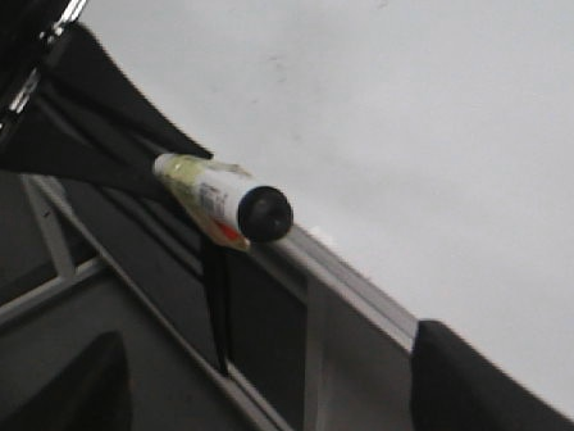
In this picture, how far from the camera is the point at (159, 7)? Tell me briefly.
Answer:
Around 19.8 inches.
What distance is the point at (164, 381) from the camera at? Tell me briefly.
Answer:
Roughly 50.0 inches from the viewpoint.
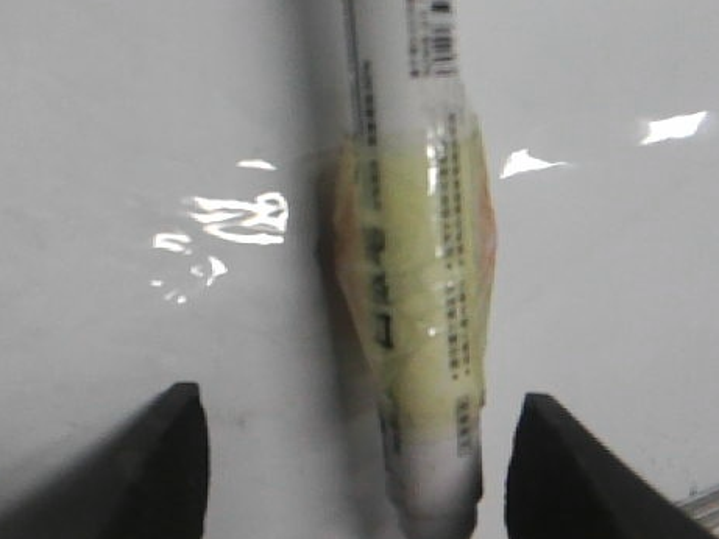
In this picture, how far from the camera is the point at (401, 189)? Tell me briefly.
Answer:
Around 4.2 inches.
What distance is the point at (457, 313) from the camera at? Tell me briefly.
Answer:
Roughly 4.5 inches from the viewpoint.
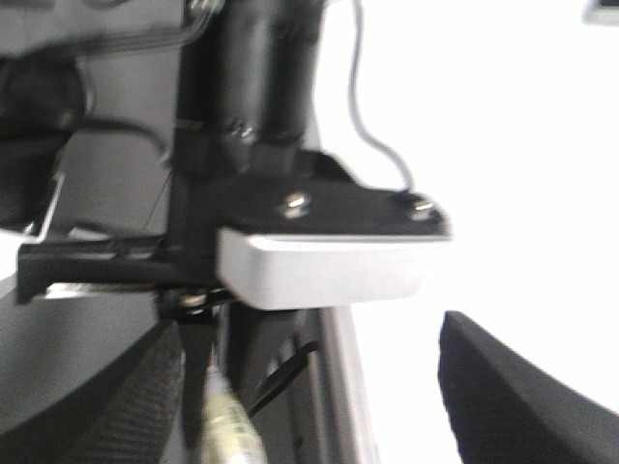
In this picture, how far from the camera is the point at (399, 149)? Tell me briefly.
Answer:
Around 22.0 inches.
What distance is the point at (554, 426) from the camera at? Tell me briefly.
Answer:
Roughly 2.7 inches from the viewpoint.
